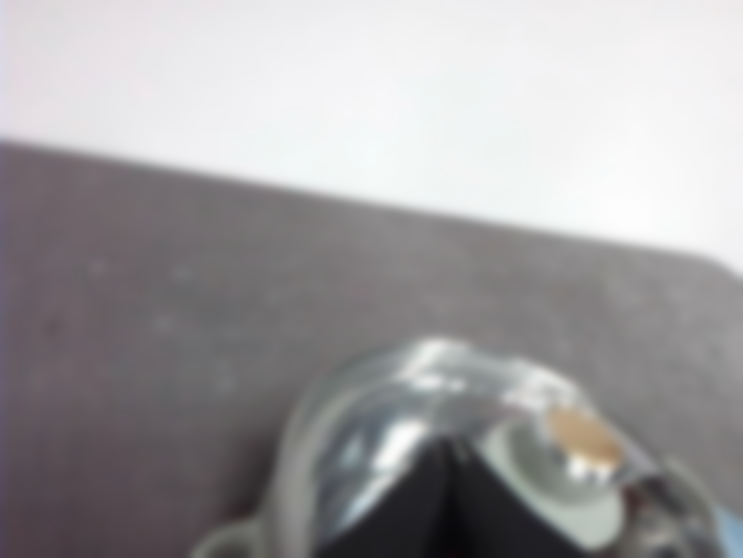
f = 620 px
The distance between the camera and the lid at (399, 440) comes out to 0.353 m.
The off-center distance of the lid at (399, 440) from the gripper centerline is 0.029 m left.
